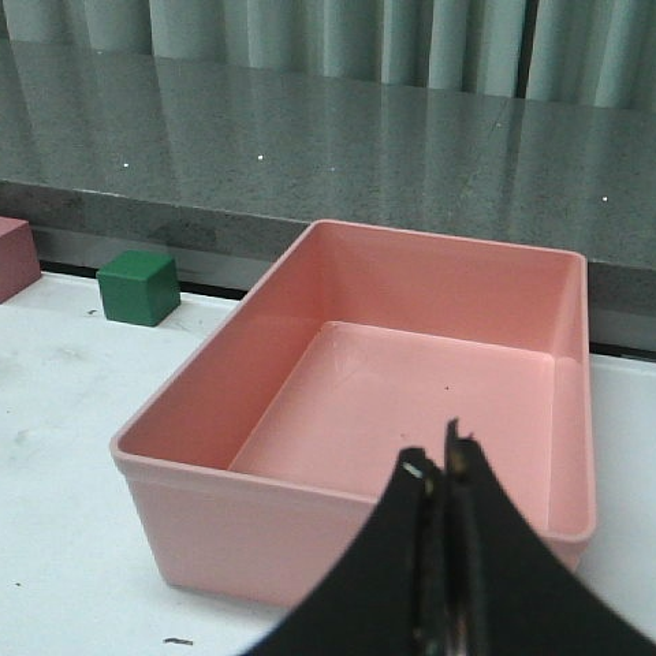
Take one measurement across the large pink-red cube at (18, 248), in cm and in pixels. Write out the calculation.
True span ≈ 6.9 cm
Endpoints: (18, 219), (18, 291)
Span in pixels = 291 − 219 = 72 px
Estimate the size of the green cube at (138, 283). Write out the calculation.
True span ≈ 6.7 cm
Endpoints: (138, 252), (138, 324)
Span in pixels = 324 − 252 = 72 px
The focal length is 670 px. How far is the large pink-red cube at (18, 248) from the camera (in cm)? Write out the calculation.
Depth = focal length × true span ÷ span in pixels = 670 × 6.9 ÷ 72 = 64.2 cm
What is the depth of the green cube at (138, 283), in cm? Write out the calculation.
Depth = focal length × true span ÷ span in pixels = 670 × 6.7 ÷ 72 = 62.3 cm
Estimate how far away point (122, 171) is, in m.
0.687
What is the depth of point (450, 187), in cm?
71.5
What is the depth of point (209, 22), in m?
1.208
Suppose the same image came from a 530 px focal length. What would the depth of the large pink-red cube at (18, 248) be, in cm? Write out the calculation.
Depth = focal length × true span ÷ span in pixels = 530 × 6.9 ÷ 72 = 50.8 cm
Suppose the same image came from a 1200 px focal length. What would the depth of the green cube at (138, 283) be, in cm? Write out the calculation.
Depth = focal length × true span ÷ span in pixels = 1200 × 6.7 ÷ 72 = 111.7 cm
